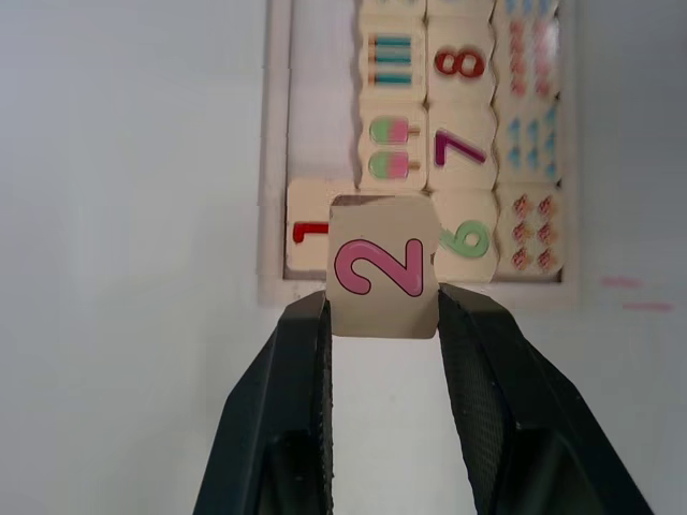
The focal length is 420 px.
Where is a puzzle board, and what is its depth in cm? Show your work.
Pixel: (437, 99)
Endpoints: (262, 153), (575, 153)
Apparent size = 575 - 262 = 313 px
Real size ≈ 13.0 cm
Depth = focal length · real size / apparent size = 420 · 13.0 / 313 = 17.4 cm
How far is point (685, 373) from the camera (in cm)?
17.6
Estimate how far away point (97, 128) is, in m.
0.168
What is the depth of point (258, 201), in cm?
16.8
